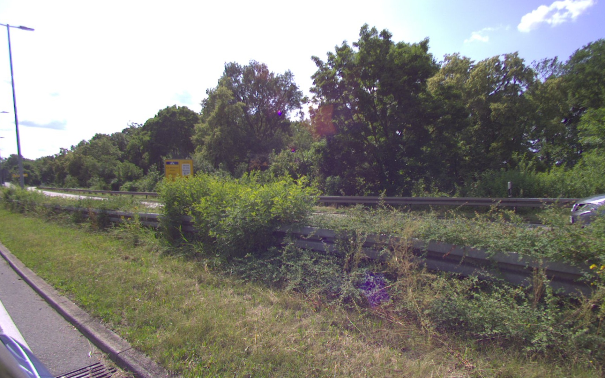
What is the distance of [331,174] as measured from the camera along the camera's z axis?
20988 millimetres

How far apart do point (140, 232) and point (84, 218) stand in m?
4.45

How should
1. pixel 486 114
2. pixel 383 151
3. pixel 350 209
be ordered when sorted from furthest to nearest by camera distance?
pixel 486 114 > pixel 383 151 > pixel 350 209

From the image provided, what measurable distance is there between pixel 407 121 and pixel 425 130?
4.76ft

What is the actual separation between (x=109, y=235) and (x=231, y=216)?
504cm

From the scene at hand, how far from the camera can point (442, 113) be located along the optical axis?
1676 cm

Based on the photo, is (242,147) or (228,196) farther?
(242,147)

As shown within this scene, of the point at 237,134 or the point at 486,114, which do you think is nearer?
the point at 486,114

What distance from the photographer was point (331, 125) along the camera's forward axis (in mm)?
19215

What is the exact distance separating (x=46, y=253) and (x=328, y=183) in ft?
46.8

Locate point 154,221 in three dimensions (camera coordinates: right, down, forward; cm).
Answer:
(-334, 72, 785)

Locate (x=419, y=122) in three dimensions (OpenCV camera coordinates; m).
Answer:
(5.48, -3.01, 16.18)

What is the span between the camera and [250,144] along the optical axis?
40050 mm

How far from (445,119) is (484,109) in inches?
765

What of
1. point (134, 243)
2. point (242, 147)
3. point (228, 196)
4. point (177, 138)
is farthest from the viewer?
point (177, 138)

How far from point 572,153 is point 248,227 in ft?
115

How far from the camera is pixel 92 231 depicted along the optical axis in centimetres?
954

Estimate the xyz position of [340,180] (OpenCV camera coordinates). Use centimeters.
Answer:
(216, -45, 1955)

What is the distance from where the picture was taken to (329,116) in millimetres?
18654

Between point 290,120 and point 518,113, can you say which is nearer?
point 518,113

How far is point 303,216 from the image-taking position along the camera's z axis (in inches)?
197

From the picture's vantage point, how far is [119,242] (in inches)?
305

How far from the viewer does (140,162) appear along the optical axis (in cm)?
7806
